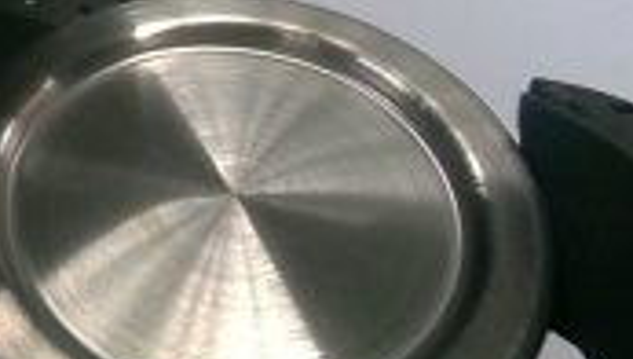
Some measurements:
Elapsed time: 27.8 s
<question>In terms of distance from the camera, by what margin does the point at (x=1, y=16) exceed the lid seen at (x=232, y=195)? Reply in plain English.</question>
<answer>Roughly 3.6 centimetres farther from the camera.</answer>
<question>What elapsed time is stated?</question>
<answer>The stated elapsed time is 27.8 s.</answer>
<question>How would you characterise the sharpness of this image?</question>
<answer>The image is somewhat soft and lacks fine detail.</answer>
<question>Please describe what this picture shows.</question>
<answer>The picture shows a close view of a round, brushed metal object with a raised rim, with dark parts at the edges and a pale surface behind it.</answer>
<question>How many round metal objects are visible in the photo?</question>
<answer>One round metal object.</answer>
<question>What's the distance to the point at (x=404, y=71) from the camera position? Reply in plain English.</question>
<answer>Approximately 10.1 centimetres.</answer>
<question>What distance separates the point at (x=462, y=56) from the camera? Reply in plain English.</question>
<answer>The point at (x=462, y=56) sits about 36.0 centimetres away.</answer>
